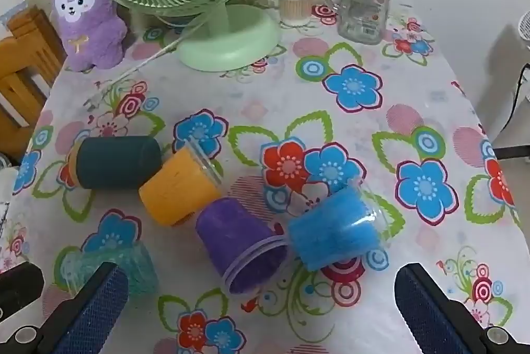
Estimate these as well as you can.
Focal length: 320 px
Operator: Does nudging the orange cup located at 185,183 on its left side, as the camera sees it, move it farther or closer, relative to the blue cup located at 345,225?
Robot: closer
Operator: Suppose a toss meant for the blue cup located at 345,225 hit the purple cup located at 246,254 instead. Did it go wide to the right or left of the target, as seen by the camera?
Robot: left
Operator: Going from the top of the image toward the bottom, which do you get to later: the orange cup located at 185,183 or the purple cup located at 246,254?
Robot: the purple cup
